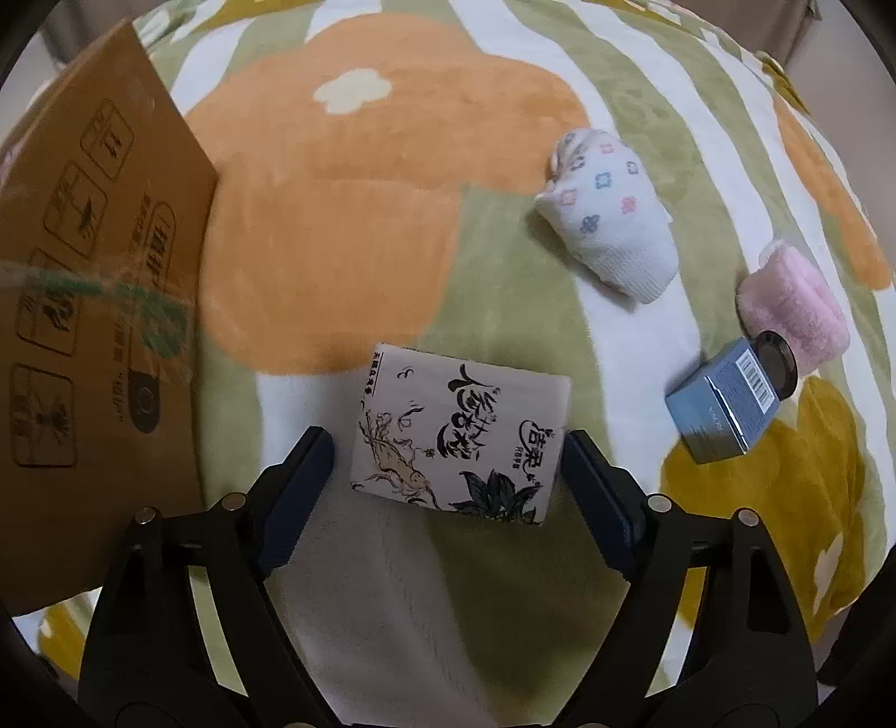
(1) Tell me the width of the tissue pack seen at (457,437) in the real world. Tell me briefly.
Solution: About 6.3 centimeters across.
(2) Give the depth of the tissue pack seen at (457,437) relative to the camera. Tell me briefly.
Solution: It's about 9.8 centimeters away.
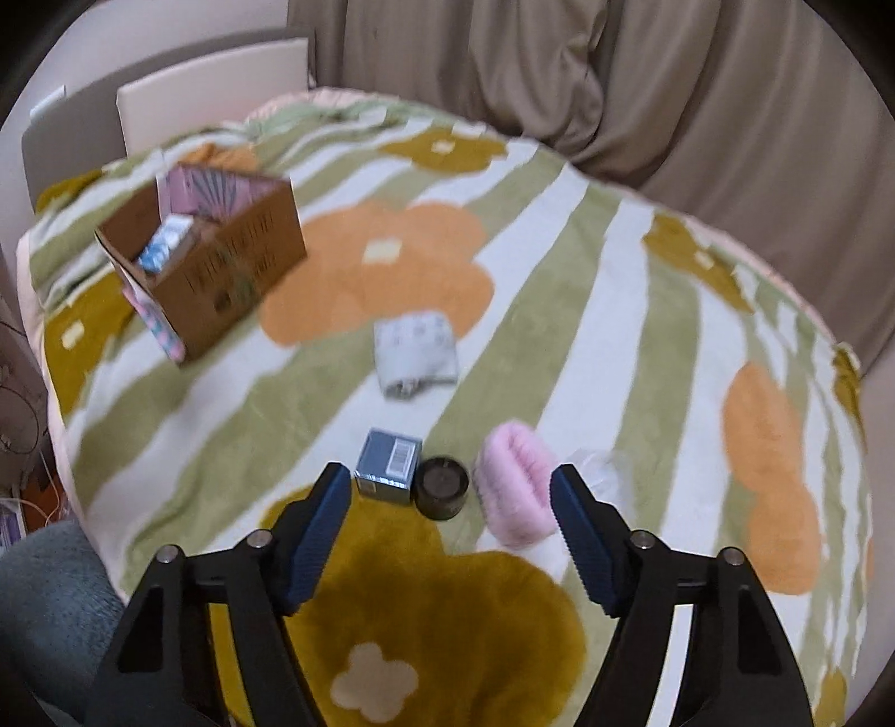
(3) Tell me the width of the dark round jar seen at (441,486) in the real world. Tell me briefly.
Solution: About 3.5 centimeters across.
(4) Give the depth of the small grey box seen at (389,467) relative to the camera. Tell me briefly.
Solution: It's about 20.9 centimeters away.
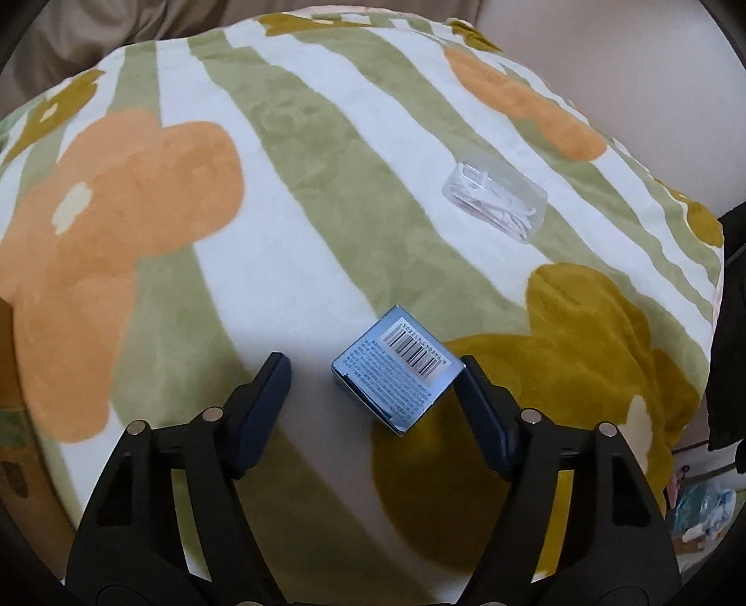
(5) Give the depth of the flowered blanket seen at (299,261) relative to the camera. Tell me briefly.
Solution: It's about 14.0 centimeters away.
